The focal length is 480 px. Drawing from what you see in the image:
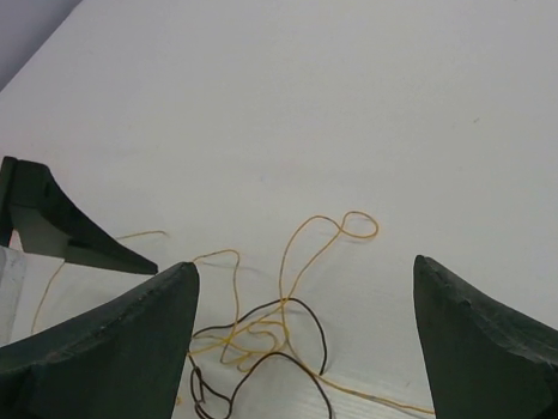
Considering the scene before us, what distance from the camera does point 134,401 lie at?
0.103 m

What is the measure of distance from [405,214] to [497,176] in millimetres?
74

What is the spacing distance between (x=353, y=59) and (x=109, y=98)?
0.978ft

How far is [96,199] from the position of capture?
486mm

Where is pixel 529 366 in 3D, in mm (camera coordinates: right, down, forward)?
(36, 23, 65)

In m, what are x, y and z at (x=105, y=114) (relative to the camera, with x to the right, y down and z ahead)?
(-0.199, -0.110, 0.565)

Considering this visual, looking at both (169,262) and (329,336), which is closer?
(329,336)

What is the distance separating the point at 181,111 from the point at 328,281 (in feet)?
0.897

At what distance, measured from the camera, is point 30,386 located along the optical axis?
0.068 meters

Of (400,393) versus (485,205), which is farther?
(485,205)

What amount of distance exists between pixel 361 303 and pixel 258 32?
0.363 metres

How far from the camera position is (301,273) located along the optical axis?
1.158 feet

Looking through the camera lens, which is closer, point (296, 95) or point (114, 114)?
point (296, 95)

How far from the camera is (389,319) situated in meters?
0.310

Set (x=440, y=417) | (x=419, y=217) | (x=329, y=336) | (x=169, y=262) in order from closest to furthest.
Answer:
(x=440, y=417) → (x=329, y=336) → (x=419, y=217) → (x=169, y=262)

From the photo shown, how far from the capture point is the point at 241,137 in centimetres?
46.1

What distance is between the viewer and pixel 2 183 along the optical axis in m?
0.210

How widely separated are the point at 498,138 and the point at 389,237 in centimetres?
11.9

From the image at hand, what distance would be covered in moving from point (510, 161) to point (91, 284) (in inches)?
14.16

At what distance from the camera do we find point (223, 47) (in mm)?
560

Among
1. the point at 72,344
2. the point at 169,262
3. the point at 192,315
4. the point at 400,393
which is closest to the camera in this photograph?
the point at 72,344

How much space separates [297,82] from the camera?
0.478m

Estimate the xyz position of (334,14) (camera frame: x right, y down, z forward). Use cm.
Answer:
(6.2, -21.6, 52.1)
